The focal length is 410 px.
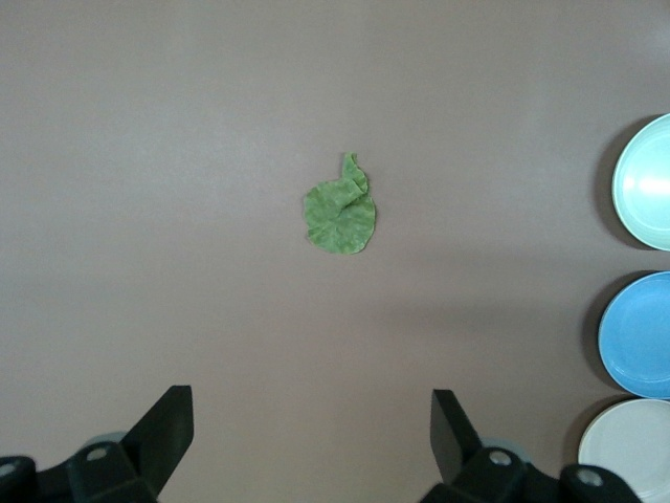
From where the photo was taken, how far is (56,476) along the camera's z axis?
105mm

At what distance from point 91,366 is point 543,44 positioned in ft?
2.776

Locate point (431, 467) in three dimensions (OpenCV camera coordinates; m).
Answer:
(0.153, 0.347, 0.660)

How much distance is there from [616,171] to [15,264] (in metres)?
0.919

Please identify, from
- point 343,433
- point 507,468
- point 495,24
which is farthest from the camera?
point 343,433

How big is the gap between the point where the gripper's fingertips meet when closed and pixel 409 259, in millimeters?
472

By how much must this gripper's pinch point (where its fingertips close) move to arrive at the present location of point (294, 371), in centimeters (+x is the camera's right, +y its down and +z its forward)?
(-5.9, 12.1, 48.0)

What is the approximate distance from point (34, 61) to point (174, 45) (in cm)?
20.9

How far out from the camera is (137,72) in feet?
1.937

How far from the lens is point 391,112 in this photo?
23.27 inches

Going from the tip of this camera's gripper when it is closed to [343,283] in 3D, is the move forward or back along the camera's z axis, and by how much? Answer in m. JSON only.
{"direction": "forward", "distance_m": 0.460}

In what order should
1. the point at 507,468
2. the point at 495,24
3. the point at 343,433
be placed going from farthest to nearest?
the point at 343,433 > the point at 495,24 > the point at 507,468

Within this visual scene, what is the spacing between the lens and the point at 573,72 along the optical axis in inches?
22.81

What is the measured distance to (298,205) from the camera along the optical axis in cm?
61.1

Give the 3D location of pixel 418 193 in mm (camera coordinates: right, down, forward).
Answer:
(119, -93, 605)

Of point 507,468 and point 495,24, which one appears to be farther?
point 495,24

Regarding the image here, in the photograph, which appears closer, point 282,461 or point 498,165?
point 498,165

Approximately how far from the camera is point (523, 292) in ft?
2.038

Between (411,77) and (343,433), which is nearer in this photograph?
(411,77)

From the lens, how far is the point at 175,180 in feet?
1.999

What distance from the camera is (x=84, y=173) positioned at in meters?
0.610

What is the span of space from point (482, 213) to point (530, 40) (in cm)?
25.3

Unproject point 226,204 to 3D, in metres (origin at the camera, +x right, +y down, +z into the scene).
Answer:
(-0.169, -0.077, 0.612)

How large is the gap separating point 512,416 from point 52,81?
872 mm

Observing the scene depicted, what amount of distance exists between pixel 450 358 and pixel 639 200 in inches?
14.30

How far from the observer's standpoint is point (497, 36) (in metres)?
0.575

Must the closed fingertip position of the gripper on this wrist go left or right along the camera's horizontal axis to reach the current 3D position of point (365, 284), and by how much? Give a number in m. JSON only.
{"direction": "right", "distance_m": 0.053}
